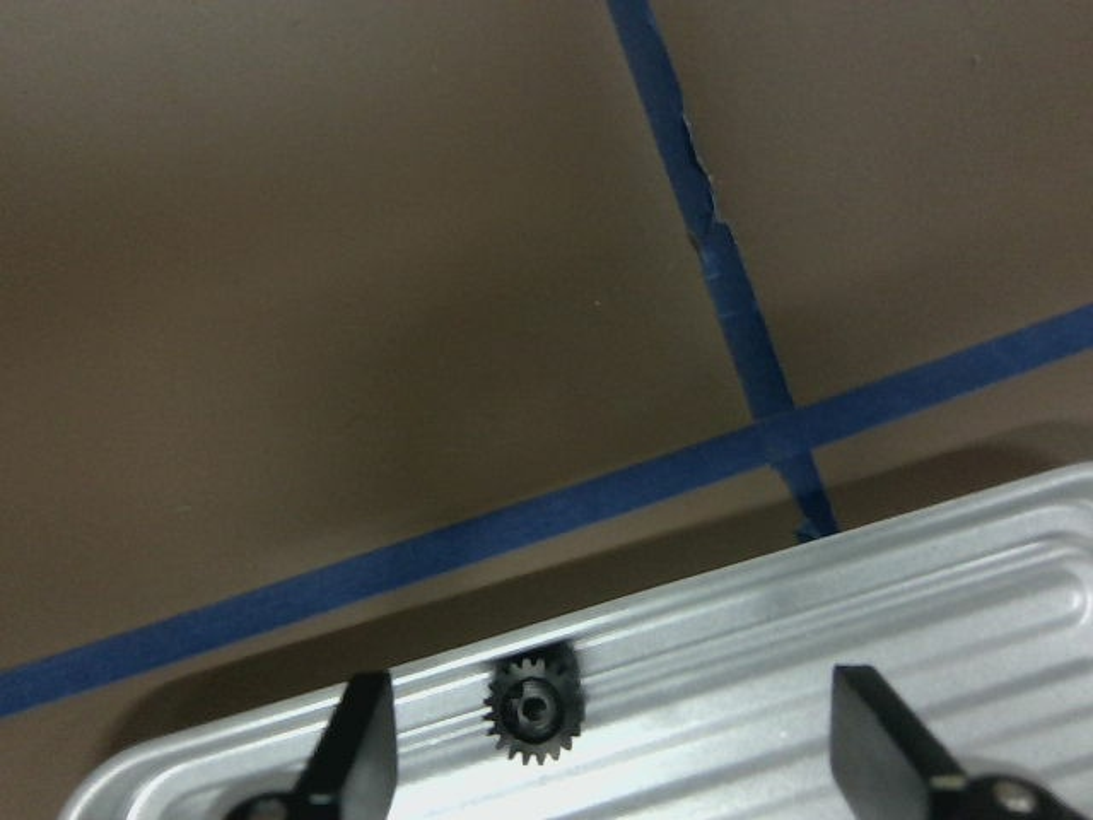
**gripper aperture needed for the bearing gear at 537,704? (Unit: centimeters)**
~2.0 cm

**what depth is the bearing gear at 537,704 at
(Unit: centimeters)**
~16.9 cm

